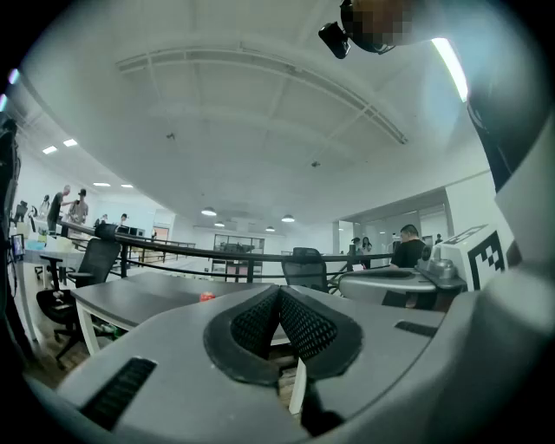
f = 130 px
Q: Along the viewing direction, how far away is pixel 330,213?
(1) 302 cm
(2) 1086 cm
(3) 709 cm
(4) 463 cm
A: (4) 463 cm
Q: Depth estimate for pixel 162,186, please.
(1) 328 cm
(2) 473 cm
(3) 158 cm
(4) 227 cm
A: (1) 328 cm
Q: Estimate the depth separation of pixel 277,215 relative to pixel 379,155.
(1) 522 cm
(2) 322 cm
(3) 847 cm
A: (2) 322 cm
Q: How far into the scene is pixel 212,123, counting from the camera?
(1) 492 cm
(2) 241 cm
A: (2) 241 cm
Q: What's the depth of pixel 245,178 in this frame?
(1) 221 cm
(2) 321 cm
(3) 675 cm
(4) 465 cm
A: (4) 465 cm
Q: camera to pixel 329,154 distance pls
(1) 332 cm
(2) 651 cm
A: (1) 332 cm
